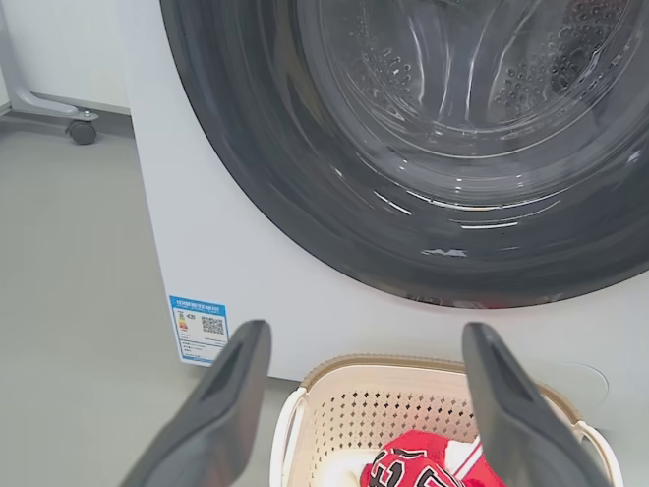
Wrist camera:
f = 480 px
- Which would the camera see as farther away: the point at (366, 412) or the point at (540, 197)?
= point at (366, 412)
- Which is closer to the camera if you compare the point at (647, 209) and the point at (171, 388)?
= point at (647, 209)
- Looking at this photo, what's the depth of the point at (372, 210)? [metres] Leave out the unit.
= 0.439
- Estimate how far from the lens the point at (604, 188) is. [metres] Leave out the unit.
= 0.390
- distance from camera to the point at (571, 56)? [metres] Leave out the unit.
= 0.385
